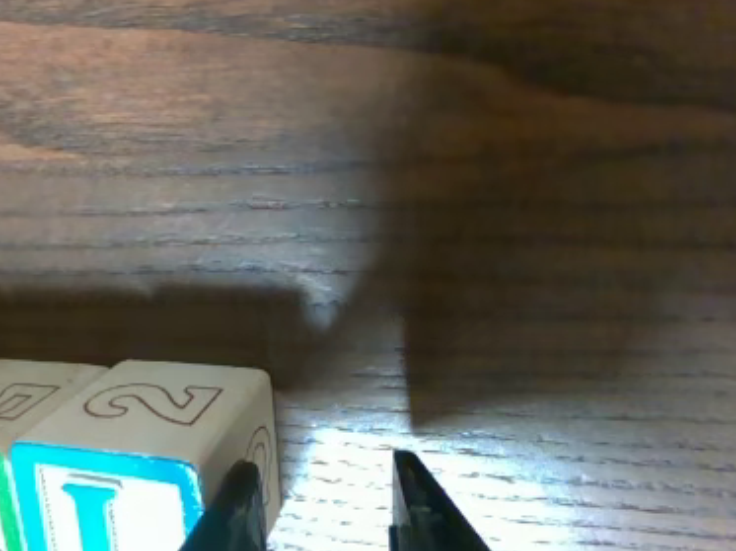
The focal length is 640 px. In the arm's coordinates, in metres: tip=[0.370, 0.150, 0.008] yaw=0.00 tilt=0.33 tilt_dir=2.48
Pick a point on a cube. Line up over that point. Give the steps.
Cube: pixel (125, 459)
Where the gripper would land: (335, 457)
Offset right in the image ≈ -0.023 m
Offset up in the image ≈ 0.011 m
Image right, in the arm's axes = (cos(yaw), sin(yaw)) = (cos(0.00), sin(0.00)) = (1.000, 0.000)
Image up, in the arm's axes = (-sin(yaw), cos(yaw)) = (0.000, 1.000)
Move = offset right × image right + offset up × image up = -0.023 × (1.000, 0.000) + 0.011 × (0.000, 1.000) = (-0.023, 0.011) m
New position = tip + move = (0.370, 0.150) + (-0.023, 0.011) = (0.347, 0.161) m
Length of the move = √((-0.023)² + 0.011²) = 0.025 m
Lined up already (within 0.02 m)? 0.025 ≥ 0.02, so no
